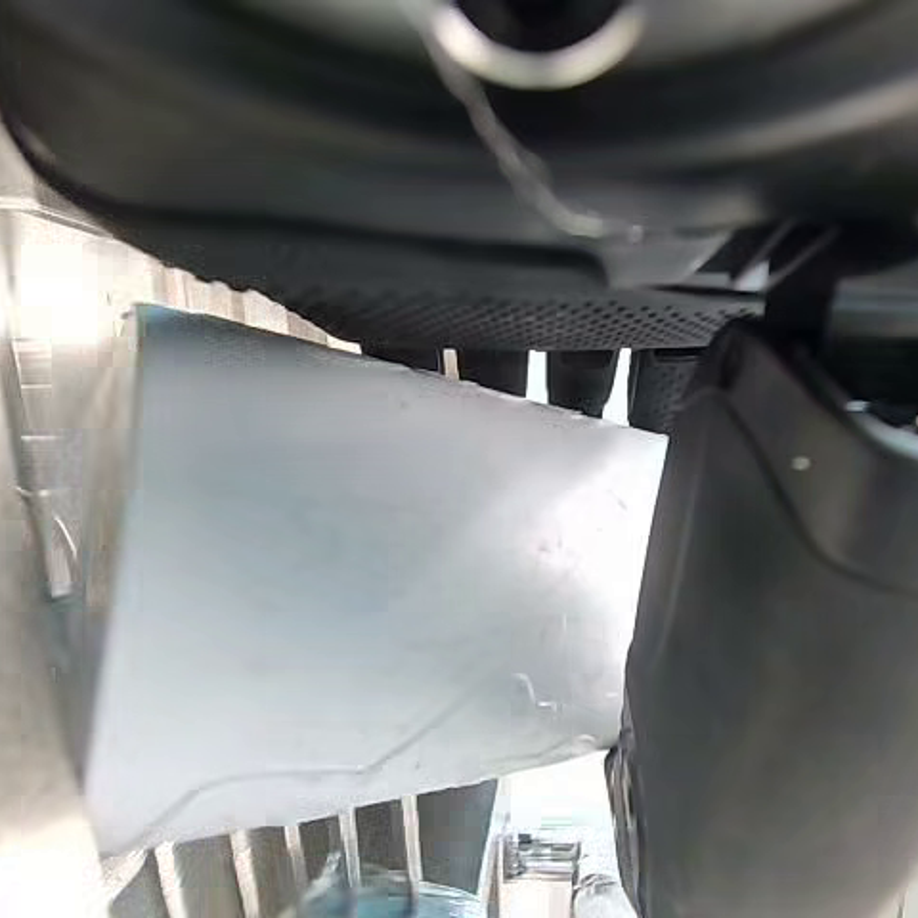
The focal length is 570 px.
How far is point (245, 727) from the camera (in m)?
0.07
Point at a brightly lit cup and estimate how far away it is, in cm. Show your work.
Position in the image: (337, 574)
Endpoints: (324, 815), (400, 372)
Span in pixels = √((400 - 324)² + (815 - 372)²) = 449 px
Physical span ≈ 5.7 cm
Depth = focal length × physical span / span in pixels = 570 × 5.7 / 449 = 7.2 cm
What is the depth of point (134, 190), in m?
0.05
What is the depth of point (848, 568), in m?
0.05
